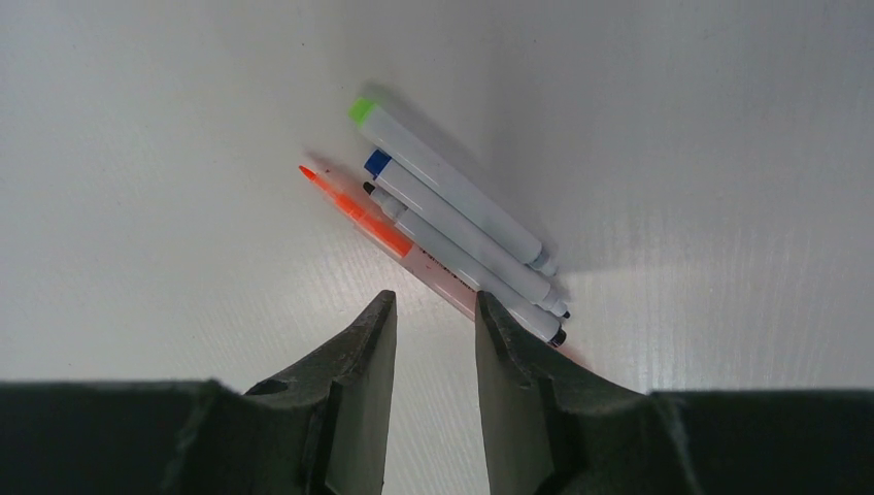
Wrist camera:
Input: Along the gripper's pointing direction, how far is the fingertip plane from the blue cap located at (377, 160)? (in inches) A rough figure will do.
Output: 1 in
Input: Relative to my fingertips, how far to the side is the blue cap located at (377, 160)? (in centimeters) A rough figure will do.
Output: left 2 cm
